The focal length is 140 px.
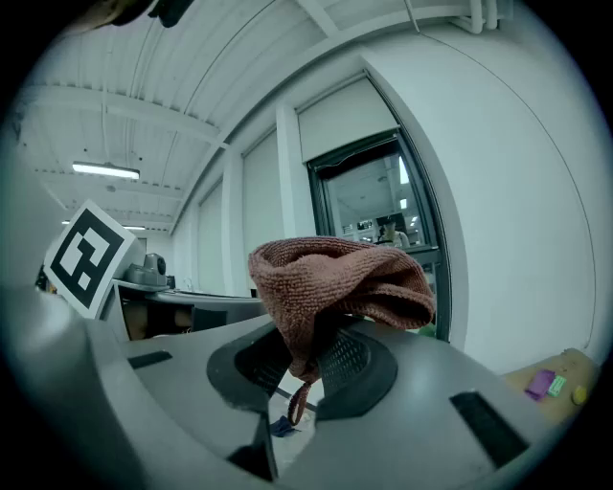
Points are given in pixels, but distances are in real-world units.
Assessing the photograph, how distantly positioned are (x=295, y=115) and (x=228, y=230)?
1332mm

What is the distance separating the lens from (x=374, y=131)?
2.497ft

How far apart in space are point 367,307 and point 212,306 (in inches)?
4.24

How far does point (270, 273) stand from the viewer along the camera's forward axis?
0.224ft

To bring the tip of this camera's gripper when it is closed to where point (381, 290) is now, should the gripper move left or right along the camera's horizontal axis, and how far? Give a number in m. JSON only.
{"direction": "right", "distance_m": 0.054}

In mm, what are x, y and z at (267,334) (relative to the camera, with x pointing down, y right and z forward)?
(50, -21, 69)

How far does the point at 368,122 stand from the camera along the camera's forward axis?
0.780 m

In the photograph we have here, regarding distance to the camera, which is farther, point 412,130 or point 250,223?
point 250,223

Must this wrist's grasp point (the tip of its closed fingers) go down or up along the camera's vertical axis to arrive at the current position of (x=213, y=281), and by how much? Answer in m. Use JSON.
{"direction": "down", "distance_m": 0.542}

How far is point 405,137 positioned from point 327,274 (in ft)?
3.551

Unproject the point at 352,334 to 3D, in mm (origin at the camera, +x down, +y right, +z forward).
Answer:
(48, 24, 67)

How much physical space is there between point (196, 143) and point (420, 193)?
257.7 centimetres

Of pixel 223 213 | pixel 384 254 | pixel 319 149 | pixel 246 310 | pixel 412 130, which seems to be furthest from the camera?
pixel 223 213

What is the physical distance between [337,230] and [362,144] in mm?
702

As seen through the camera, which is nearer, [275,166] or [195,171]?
[275,166]

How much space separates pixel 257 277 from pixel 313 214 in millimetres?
1015

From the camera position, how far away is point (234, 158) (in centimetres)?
155.4

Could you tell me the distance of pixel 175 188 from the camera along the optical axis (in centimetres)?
227.7

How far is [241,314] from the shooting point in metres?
0.106

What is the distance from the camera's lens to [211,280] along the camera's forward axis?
2.000 m

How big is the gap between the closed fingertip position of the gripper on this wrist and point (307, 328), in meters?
0.031

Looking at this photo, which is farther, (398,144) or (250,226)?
(250,226)

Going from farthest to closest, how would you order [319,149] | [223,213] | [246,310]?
[223,213] > [319,149] > [246,310]

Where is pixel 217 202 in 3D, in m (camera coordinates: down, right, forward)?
(-0.629, -1.382, 1.996)

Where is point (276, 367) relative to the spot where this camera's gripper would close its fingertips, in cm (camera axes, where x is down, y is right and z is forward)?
(2.9, -1.3, -3.0)

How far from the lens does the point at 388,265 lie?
0.275 ft

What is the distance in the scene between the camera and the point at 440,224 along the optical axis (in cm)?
59.0
